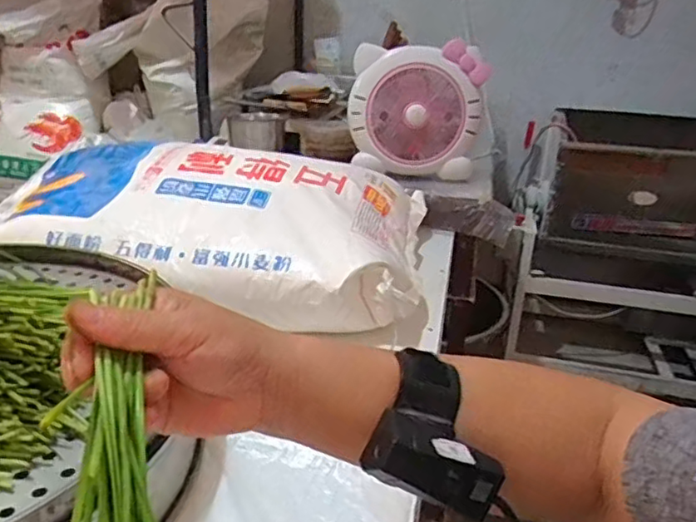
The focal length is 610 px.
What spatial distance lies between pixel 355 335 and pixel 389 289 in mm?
78

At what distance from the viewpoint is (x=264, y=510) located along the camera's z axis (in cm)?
51.7

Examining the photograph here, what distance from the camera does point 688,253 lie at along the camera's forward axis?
77.36 inches

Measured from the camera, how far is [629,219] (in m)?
1.947

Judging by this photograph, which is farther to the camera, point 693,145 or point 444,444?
point 693,145

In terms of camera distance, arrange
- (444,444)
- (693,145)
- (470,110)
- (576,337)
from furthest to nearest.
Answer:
1. (576,337)
2. (693,145)
3. (470,110)
4. (444,444)

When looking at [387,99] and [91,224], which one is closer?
[91,224]

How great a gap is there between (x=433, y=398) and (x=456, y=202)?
85.0 centimetres

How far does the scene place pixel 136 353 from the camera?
298 millimetres

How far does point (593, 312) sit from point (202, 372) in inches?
80.99

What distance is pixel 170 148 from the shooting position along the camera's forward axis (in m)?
0.980

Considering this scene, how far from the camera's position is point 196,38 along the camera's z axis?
5.026 ft

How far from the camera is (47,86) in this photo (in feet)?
6.377

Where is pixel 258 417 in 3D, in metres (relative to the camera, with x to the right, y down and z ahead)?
(-0.049, 0.085, 0.331)

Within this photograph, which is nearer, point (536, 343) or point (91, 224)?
point (91, 224)

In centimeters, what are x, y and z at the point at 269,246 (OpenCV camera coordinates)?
(-10.0, -1.9, 77.5)

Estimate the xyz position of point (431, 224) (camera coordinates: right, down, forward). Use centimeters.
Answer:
(16.1, -7.2, 119.5)

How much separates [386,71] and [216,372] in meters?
1.049

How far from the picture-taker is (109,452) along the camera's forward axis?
0.826ft

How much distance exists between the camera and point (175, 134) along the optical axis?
1921 mm

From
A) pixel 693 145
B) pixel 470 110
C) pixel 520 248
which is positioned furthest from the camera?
pixel 520 248

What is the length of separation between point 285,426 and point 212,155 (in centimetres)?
69.3

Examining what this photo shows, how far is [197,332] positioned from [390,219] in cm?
65.7
